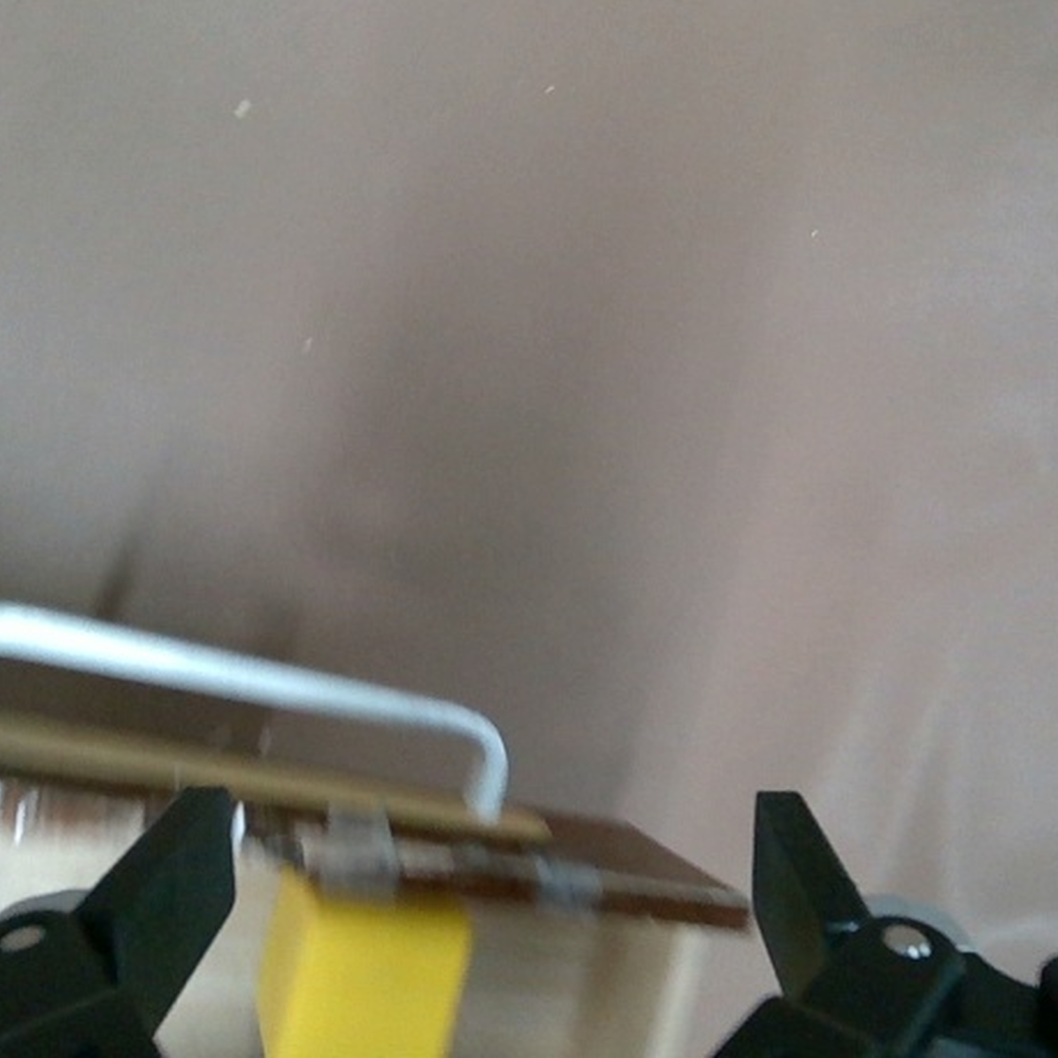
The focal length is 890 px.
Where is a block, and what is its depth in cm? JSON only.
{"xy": [362, 976], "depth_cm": 25.1}
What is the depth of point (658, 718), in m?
0.48
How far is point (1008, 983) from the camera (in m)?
0.10
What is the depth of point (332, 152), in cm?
40.0
